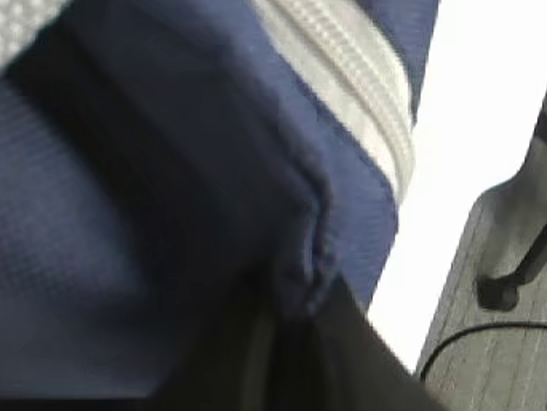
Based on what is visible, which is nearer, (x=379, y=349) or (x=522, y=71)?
(x=379, y=349)

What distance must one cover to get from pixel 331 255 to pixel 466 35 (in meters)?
0.388

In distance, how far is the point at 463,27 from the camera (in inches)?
18.25

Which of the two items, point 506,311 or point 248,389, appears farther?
point 506,311

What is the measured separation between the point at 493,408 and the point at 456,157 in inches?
38.83

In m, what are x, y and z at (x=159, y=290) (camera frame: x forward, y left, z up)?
(0.128, 0.018, -0.014)

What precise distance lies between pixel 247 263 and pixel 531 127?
0.403 meters

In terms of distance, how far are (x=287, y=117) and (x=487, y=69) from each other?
1.281 ft

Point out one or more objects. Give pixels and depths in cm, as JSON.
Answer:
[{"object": "cloth", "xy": [319, 247], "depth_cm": 10.5}]

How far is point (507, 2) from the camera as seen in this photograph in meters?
0.501

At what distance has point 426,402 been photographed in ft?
0.275

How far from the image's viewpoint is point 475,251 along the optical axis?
1.387m

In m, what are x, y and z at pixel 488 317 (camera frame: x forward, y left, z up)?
(1.360, -0.366, -0.189)

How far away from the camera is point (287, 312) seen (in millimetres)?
107

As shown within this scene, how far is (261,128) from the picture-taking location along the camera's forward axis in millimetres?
105

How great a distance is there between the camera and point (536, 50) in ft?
1.661

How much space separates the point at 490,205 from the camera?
144.3cm
